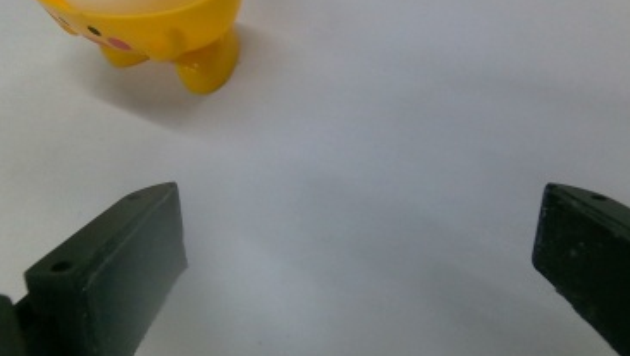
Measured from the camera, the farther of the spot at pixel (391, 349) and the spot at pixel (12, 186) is the spot at pixel (12, 186).
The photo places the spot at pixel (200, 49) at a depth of 183 millimeters.
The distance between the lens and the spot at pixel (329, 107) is 182 millimeters.
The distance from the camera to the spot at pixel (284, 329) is 140 millimeters.
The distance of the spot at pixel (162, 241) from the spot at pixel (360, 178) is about 95 millimeters.
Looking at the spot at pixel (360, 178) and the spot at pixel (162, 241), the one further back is the spot at pixel (360, 178).
